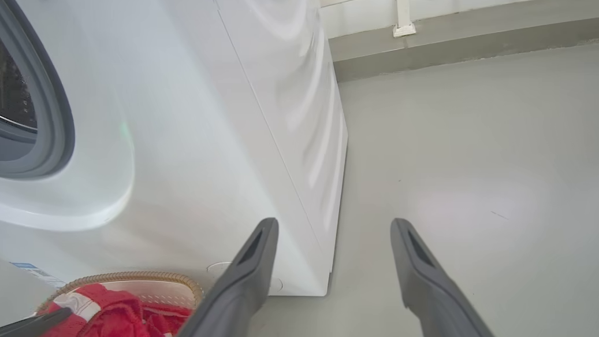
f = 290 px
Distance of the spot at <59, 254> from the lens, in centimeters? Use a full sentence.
The estimated depth of the spot at <59, 254> from the camera is 45cm.
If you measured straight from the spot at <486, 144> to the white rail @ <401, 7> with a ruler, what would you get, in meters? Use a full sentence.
The straight-line distance between the spot at <486, 144> and the white rail @ <401, 7> is 0.53m.
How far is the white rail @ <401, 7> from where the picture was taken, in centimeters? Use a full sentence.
The white rail @ <401, 7> appears at a camera distance of 84cm.
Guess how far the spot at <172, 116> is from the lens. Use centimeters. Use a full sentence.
The distance between the lens and the spot at <172, 116> is 21cm.
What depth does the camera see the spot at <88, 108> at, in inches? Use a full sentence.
Along the camera's viewing axis, the spot at <88, 108> is 10in out.
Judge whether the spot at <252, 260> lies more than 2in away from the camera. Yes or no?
Yes
